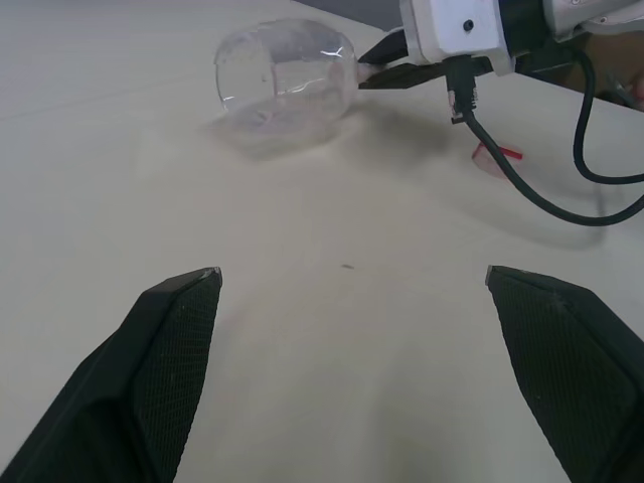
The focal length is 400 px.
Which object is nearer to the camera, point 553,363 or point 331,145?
point 553,363

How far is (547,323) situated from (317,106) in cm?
23.1

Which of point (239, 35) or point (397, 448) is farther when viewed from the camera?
point (239, 35)

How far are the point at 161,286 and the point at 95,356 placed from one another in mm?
21

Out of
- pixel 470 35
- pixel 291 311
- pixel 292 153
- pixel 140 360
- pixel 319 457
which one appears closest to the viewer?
pixel 140 360

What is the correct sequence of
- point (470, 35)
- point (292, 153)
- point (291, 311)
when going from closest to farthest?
point (291, 311), point (470, 35), point (292, 153)

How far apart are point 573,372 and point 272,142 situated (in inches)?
9.16

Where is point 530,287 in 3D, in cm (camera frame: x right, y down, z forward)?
(4.4, 0.9, 8.4)

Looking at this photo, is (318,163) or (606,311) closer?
(606,311)

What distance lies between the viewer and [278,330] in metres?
0.150

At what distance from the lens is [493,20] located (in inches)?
8.08

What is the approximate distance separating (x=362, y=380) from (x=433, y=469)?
35mm

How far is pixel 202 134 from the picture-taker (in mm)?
263

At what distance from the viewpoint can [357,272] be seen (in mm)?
185

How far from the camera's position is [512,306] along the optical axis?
0.090 metres

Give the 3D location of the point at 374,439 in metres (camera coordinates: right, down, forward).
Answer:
(0.016, 0.061, 0.123)

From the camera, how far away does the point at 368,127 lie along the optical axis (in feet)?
1.012

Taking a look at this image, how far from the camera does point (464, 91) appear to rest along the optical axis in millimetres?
216

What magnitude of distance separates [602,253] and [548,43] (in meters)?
0.124

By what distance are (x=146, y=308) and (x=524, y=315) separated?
0.076 metres

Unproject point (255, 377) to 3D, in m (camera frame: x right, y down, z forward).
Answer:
(-0.021, 0.043, 0.126)

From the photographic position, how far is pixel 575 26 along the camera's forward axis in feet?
0.699

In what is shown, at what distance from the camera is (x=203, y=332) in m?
0.087
